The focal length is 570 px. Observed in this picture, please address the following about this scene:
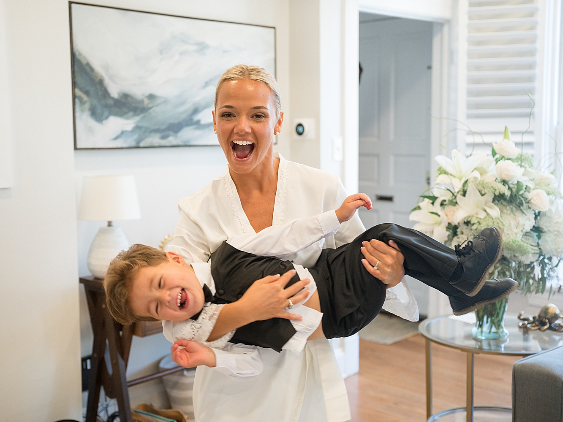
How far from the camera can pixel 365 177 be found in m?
5.05

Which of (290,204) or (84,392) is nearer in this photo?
(290,204)

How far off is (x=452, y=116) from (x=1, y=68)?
303 centimetres

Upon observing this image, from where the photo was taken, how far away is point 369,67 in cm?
496

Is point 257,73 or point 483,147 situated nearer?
point 257,73

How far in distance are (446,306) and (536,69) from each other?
176 cm

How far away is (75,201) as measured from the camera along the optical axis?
2.64 metres

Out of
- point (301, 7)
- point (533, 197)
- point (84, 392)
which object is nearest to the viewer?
point (533, 197)

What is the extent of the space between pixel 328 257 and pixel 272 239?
197 millimetres

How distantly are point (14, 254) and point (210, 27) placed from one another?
5.23 feet

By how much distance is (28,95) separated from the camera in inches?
96.6

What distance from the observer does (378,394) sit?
3.44m

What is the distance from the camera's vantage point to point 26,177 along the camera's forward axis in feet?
8.03

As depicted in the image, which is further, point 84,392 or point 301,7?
point 301,7

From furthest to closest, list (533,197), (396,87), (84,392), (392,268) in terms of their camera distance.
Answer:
(396,87)
(84,392)
(533,197)
(392,268)

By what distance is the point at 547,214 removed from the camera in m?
2.31

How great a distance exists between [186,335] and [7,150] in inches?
54.2

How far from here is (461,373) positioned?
3.74 meters

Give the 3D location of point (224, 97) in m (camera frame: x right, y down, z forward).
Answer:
(-0.15, -0.30, 1.52)

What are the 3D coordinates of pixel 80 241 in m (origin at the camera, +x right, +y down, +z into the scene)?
(-0.99, 0.15, 2.80)

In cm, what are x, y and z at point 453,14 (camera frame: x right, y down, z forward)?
(124, -142, 415)

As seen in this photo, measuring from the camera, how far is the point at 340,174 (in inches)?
142

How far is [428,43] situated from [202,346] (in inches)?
149
